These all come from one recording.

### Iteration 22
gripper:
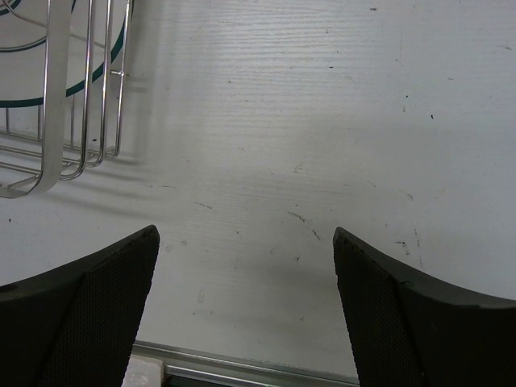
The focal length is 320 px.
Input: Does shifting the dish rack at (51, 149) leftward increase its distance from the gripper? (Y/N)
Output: Y
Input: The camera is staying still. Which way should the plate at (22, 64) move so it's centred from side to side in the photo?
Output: Right

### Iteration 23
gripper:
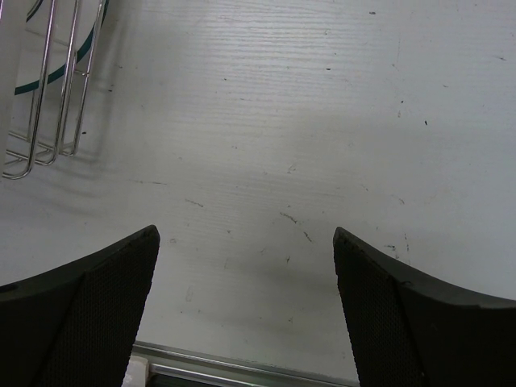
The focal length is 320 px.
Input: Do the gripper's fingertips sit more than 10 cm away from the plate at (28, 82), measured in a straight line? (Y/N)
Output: Y
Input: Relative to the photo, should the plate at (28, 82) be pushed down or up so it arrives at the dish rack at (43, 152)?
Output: Down
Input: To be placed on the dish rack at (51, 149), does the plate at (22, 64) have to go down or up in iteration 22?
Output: Down
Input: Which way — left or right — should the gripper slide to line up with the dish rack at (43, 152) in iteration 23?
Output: Left
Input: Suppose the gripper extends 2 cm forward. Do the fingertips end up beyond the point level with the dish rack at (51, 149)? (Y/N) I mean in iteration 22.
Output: N
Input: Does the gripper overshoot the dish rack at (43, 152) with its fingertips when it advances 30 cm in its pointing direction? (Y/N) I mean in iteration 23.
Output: Y
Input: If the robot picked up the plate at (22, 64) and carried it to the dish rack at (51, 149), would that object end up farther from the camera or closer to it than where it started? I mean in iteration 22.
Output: Closer
